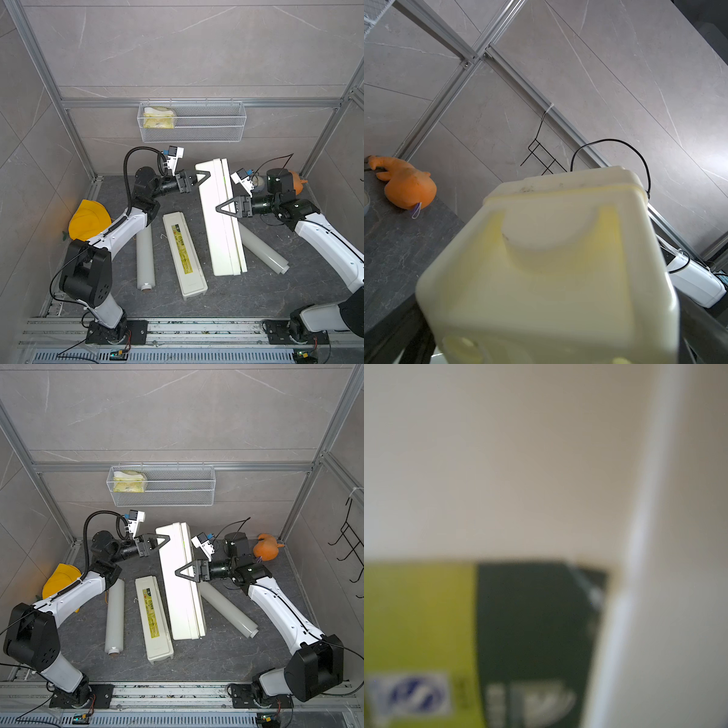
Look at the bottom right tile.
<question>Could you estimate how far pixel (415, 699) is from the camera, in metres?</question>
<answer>0.063</answer>
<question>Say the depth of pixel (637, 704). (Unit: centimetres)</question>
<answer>6.7</answer>
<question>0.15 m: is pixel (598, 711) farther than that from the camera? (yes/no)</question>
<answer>No</answer>
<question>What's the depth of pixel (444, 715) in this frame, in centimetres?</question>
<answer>6.1</answer>
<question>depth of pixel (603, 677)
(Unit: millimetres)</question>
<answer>86</answer>
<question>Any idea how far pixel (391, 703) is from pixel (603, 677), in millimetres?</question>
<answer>75</answer>
